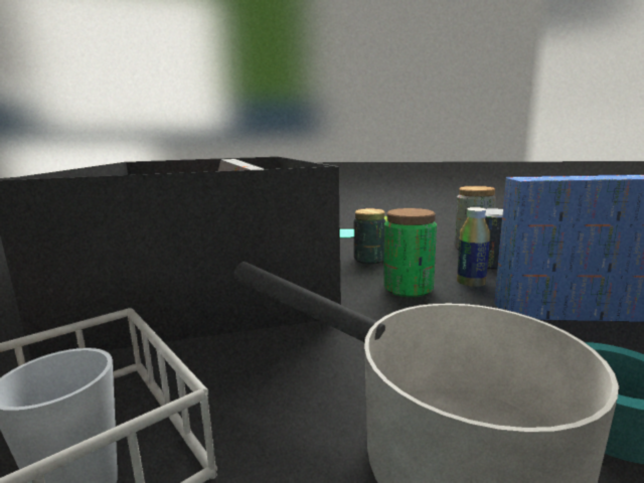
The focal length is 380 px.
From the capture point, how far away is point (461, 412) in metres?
0.351

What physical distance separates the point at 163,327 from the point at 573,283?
0.555m

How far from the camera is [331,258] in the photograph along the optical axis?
531mm

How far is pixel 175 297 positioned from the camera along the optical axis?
1.611 ft

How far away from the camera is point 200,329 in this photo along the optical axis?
0.509 m

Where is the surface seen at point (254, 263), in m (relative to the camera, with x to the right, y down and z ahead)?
(-0.091, 0.029, 0.506)

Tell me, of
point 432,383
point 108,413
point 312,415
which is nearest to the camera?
point 108,413

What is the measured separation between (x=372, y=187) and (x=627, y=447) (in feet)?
6.400

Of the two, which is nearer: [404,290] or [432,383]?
[432,383]

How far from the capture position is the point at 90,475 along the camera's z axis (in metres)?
0.263

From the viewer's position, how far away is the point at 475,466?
0.218m

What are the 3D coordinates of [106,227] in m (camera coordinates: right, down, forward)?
(-0.258, -0.016, 0.451)

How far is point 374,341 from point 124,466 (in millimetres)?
228

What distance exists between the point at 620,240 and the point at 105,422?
1.987 feet

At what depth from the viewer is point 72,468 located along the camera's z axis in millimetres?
252

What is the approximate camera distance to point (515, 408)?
35.4cm

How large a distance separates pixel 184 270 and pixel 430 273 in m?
0.379

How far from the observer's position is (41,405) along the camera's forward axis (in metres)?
0.231

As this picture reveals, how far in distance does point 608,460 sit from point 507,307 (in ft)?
0.834

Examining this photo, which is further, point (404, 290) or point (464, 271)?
point (464, 271)

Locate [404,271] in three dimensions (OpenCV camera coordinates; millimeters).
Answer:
(133, 48, 610)

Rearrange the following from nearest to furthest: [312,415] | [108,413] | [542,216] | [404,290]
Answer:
[108,413]
[312,415]
[542,216]
[404,290]
